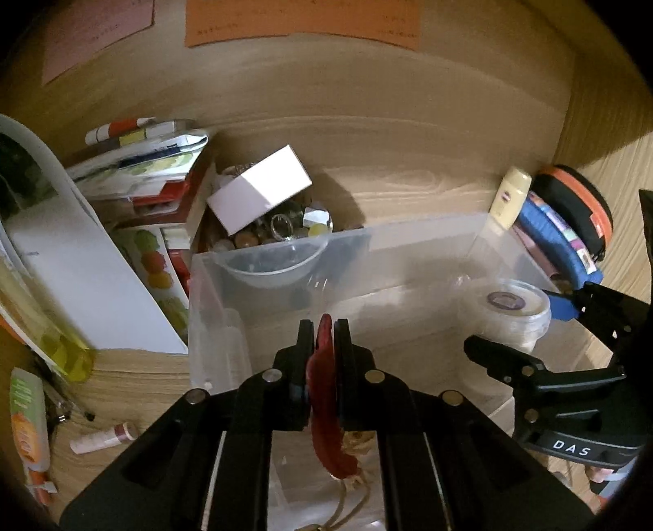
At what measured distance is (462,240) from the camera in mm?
213

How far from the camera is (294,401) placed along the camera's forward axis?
0.233 feet

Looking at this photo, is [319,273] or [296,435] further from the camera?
[319,273]

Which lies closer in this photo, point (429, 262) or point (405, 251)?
point (405, 251)

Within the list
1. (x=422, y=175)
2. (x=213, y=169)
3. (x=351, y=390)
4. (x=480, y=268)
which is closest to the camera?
(x=351, y=390)

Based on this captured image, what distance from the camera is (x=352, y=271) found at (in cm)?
19.8

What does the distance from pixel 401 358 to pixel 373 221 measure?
17.0 cm

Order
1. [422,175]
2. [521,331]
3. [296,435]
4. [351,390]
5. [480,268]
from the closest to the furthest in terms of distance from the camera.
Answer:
[351,390] → [521,331] → [296,435] → [480,268] → [422,175]

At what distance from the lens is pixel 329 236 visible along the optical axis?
16.4 cm

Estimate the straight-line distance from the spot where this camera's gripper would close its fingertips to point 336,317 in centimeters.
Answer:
7.5

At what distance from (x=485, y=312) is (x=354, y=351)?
0.284 ft

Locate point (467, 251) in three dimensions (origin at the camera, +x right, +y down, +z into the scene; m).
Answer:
(0.144, -0.013, 0.229)

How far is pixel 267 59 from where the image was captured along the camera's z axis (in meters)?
0.15

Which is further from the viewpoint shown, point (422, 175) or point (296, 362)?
point (422, 175)

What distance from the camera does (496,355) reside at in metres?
0.10

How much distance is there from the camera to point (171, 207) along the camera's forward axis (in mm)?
114

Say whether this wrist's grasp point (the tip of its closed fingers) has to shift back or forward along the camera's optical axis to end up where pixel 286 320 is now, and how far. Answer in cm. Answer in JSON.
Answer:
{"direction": "forward", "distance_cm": 7.0}

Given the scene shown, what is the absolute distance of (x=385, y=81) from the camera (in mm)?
181

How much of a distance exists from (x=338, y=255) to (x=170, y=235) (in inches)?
4.52

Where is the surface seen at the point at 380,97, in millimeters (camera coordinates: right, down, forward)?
(51, -155, 192)

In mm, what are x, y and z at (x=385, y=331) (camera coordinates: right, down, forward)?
(48, 55, 196)

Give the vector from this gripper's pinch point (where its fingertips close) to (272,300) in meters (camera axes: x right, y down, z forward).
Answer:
(-0.043, -0.006, 0.065)

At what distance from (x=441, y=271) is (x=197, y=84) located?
0.29 meters

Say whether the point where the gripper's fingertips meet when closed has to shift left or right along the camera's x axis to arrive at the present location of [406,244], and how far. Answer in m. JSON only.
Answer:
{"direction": "right", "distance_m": 0.063}

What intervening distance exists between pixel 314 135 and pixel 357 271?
0.424 feet

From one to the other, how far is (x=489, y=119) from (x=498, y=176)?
0.10 m

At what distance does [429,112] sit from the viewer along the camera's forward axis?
8.24 inches
